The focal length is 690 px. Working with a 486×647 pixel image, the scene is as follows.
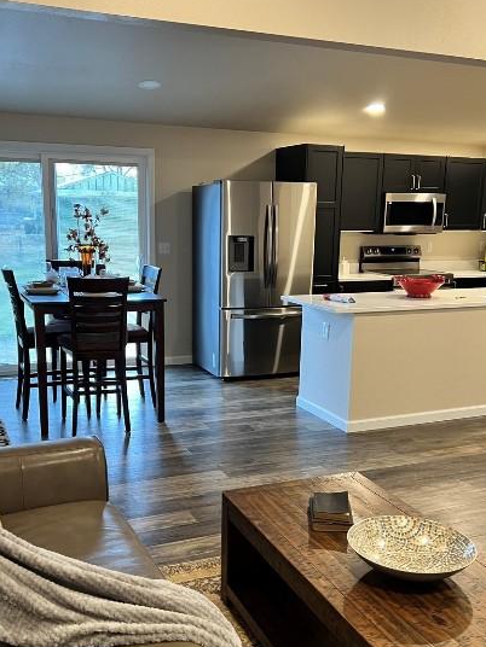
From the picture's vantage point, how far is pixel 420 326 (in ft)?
15.7

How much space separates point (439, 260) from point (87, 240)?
3.94 meters

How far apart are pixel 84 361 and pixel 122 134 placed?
2537mm

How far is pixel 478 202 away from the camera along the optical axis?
759 centimetres

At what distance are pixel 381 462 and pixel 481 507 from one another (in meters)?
0.75

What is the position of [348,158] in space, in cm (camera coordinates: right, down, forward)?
(102, -158, 675)

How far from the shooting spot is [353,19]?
2918 millimetres

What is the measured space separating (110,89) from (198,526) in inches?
147

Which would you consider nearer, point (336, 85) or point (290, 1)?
point (290, 1)

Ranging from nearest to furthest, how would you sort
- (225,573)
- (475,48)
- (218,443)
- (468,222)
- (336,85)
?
1. (225,573)
2. (475,48)
3. (218,443)
4. (336,85)
5. (468,222)

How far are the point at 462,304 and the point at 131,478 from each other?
2637 mm

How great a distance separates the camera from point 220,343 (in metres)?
6.05

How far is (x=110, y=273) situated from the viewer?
6353 mm

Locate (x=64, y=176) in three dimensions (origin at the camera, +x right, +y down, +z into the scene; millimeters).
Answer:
(-1571, -1287, 6191)

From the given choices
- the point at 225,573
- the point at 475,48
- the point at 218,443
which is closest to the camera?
the point at 225,573

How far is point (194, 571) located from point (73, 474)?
72cm

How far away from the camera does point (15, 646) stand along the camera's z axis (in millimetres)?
1460

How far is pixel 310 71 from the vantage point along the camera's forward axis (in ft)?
18.0

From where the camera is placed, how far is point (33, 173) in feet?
20.0

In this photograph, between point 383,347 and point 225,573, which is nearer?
point 225,573

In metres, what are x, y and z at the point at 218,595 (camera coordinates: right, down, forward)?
(-0.09, 1.02, 2.52)

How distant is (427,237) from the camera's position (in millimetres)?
7652

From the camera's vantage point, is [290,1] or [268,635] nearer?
[268,635]
